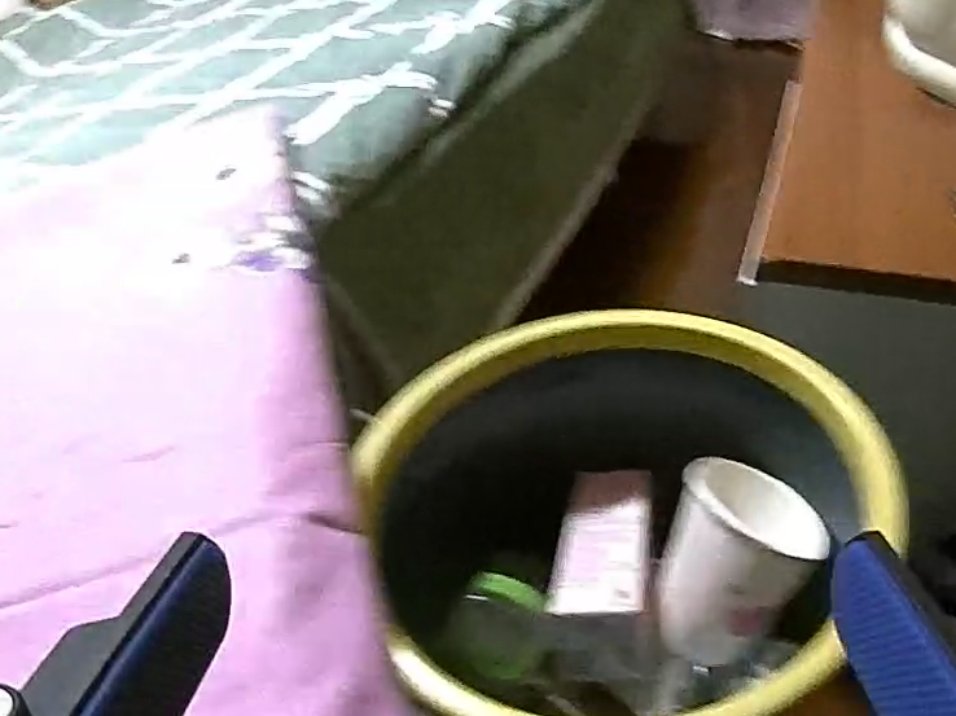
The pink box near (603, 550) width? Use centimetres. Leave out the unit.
4.7
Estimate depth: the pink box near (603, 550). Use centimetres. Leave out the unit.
37.5
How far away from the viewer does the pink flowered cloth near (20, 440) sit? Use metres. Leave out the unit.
0.310
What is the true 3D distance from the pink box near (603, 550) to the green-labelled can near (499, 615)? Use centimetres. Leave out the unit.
6.0
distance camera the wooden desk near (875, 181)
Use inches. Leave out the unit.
28.8
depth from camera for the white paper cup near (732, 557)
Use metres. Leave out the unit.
0.339
